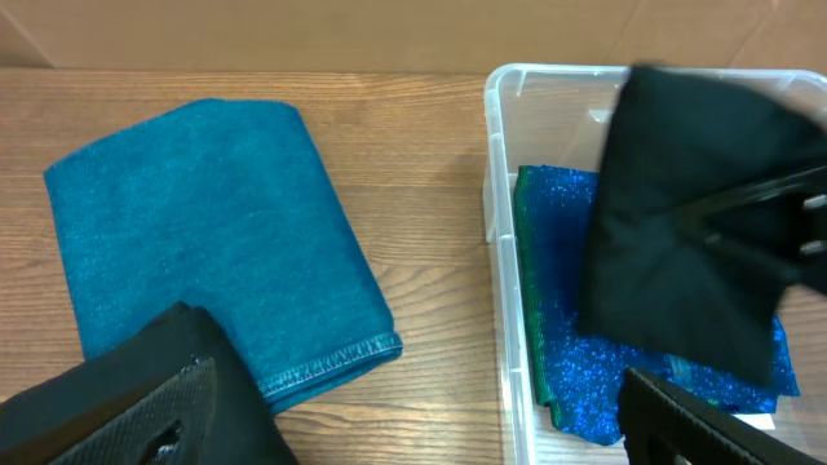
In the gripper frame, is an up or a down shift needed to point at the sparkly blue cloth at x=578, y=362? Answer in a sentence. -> In the gripper's frame, the vertical direction toward the sparkly blue cloth at x=578, y=362 is down.
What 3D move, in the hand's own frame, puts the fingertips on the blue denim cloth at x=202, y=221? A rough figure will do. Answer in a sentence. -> The TCP reaches the blue denim cloth at x=202, y=221 after a tool-frame translation of 18 cm to the left, 7 cm down and 25 cm forward.
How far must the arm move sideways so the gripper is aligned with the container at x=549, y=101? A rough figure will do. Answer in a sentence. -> I need to move sideways to line up with the container at x=549, y=101, and the move is 11 cm to the right.
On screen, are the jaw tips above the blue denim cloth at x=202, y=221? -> No.
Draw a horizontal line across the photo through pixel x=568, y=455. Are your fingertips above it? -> Yes.
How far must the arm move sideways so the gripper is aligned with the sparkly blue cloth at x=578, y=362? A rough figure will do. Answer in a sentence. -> I need to move sideways to line up with the sparkly blue cloth at x=578, y=362, and the move is 12 cm to the right.
